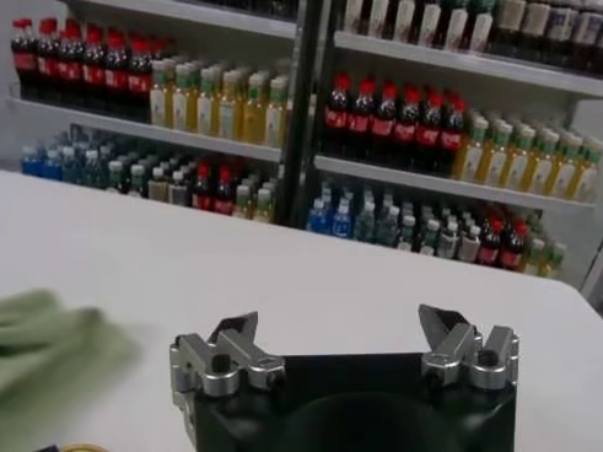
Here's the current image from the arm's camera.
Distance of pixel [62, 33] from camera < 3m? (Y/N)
Y
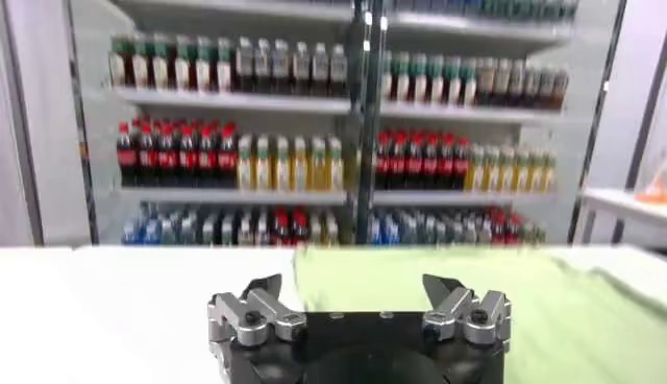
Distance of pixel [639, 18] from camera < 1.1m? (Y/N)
N
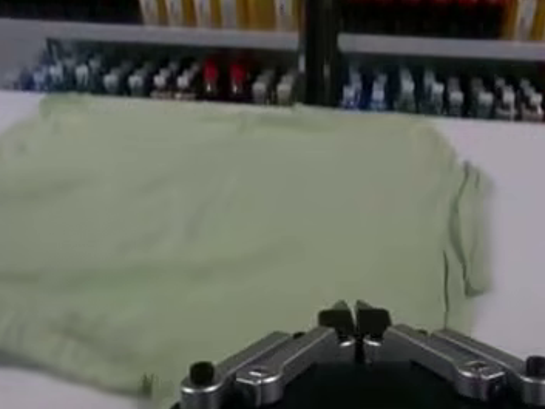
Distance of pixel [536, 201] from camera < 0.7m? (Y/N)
Y
